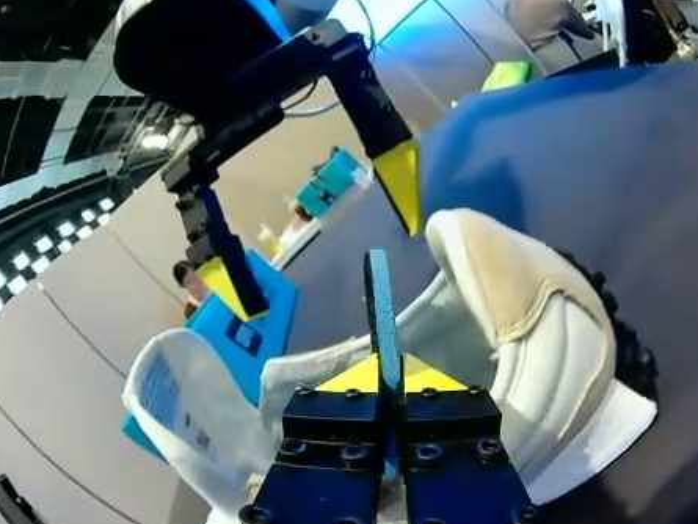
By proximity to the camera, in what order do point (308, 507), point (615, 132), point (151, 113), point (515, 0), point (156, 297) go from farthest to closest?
1. point (151, 113)
2. point (156, 297)
3. point (515, 0)
4. point (615, 132)
5. point (308, 507)

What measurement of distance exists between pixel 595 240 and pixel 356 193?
151.2 centimetres

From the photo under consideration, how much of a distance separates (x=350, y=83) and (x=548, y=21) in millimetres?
1701

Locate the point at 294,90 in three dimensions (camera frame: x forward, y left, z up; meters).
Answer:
(0.145, 0.029, 0.083)

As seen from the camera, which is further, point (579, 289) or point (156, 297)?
point (156, 297)

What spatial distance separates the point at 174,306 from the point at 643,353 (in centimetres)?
251.9

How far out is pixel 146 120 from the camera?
196.65 inches

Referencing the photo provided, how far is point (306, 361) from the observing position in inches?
5.76

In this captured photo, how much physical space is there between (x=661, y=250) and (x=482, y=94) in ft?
2.412

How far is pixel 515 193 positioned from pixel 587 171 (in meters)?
0.086

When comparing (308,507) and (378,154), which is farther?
(378,154)

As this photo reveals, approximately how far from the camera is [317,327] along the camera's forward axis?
1.579ft

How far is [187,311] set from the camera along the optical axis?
212.3 cm

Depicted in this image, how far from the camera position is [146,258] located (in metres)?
2.159

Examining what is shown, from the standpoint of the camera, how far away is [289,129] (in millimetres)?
2204

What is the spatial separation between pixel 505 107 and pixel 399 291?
41.7cm

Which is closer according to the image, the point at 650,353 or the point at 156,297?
the point at 650,353

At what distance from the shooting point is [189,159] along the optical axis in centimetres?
16.2

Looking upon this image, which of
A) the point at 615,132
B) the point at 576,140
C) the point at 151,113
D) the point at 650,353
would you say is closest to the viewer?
the point at 650,353

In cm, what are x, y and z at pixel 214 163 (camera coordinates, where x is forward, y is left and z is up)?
(16.9, 7.7, 5.2)

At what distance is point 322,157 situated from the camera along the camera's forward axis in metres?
2.285

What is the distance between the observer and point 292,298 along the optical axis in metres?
0.671

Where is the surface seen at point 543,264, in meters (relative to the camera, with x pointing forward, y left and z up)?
(0.085, -0.056, -0.002)
